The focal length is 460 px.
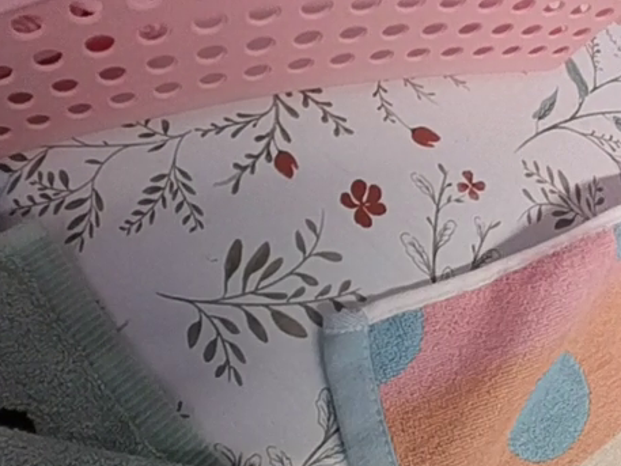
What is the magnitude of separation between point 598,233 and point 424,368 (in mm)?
105

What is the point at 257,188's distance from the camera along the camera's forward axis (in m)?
0.16

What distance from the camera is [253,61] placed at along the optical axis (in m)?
0.14

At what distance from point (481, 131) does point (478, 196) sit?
30mm

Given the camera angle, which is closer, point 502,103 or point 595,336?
point 595,336

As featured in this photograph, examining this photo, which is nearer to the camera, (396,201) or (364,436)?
(364,436)

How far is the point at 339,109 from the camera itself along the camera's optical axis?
0.571 ft

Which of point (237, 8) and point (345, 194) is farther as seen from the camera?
point (345, 194)

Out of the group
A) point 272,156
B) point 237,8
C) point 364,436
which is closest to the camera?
point 237,8

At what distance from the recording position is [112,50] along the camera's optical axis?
0.11 metres

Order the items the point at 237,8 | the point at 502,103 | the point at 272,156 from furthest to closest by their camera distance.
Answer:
the point at 502,103 → the point at 272,156 → the point at 237,8

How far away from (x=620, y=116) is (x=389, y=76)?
0.14m

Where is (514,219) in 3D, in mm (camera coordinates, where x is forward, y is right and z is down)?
(174, 82, -6)

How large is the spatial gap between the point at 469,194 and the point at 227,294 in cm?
9.9

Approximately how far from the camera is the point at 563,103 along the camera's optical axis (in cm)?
19.6

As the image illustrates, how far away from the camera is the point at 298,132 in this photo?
169mm

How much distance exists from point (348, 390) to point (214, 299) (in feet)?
0.18

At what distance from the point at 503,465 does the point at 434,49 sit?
15.6 cm

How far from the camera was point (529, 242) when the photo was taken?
0.17 metres

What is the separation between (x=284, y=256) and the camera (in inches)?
6.12

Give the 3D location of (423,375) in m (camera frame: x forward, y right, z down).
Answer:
(0.152, 0.039, 0.049)

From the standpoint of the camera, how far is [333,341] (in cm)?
15.0

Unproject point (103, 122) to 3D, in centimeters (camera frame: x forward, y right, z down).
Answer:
(14.8, -7.2, -3.9)
